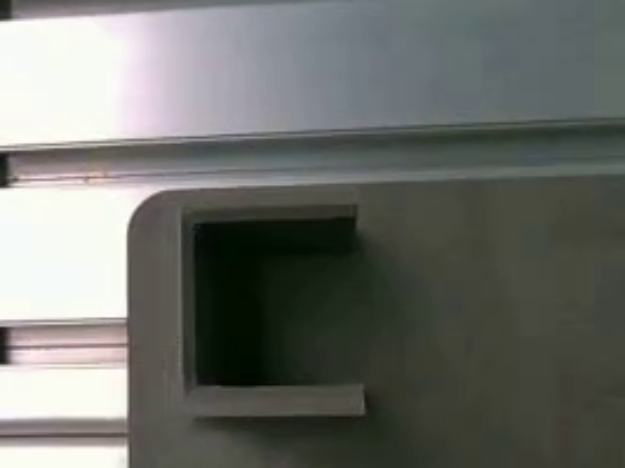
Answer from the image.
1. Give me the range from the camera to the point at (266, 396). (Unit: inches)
approx. 6.0 inches
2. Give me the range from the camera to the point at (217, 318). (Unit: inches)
approx. 6.9 inches
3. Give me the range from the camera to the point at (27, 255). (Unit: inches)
approx. 8.0 inches
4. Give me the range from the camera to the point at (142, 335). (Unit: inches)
approx. 7.6 inches
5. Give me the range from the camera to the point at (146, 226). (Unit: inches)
approx. 7.8 inches
